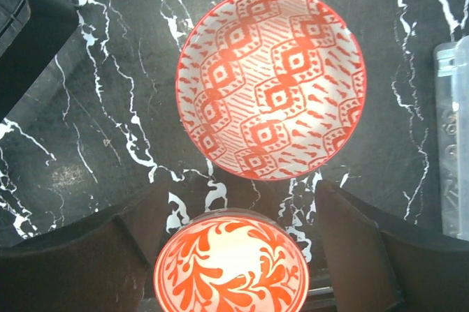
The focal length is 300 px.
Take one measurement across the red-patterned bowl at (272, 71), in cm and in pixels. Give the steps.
Actual span ≈ 11.7 cm
Edge pixels: (176, 84), (365, 84)
Apparent span = 365 - 176 = 189 px
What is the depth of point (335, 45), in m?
0.192
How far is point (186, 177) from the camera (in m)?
0.263
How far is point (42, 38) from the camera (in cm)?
18.3
